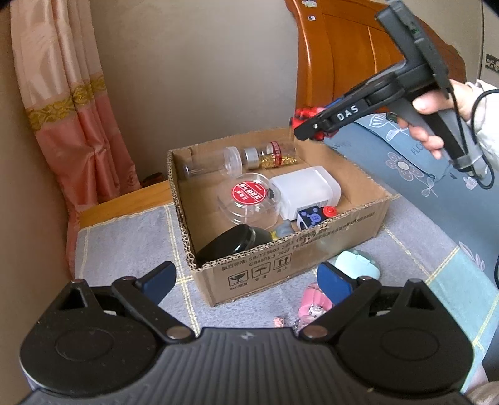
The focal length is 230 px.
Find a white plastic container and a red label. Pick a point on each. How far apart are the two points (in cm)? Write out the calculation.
White plastic container: at (304, 192), depth ~ 29.7 cm
Red label: at (247, 199), depth ~ 28.6 cm
Offset in the image plane ~ 7.4 cm
Depth offset = 29.7 - 28.6 = 1.1 cm
Total distance = sqrt(offset in the image plane**2 + depth offset**2) = sqrt(7.4**2 + 1.1**2) = 7.5 cm
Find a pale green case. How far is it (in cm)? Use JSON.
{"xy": [358, 263], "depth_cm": 24.9}
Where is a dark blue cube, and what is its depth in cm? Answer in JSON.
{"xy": [312, 218], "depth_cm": 28.0}
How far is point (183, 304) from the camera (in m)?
0.239
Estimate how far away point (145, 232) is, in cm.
31.8
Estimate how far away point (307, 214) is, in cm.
28.5
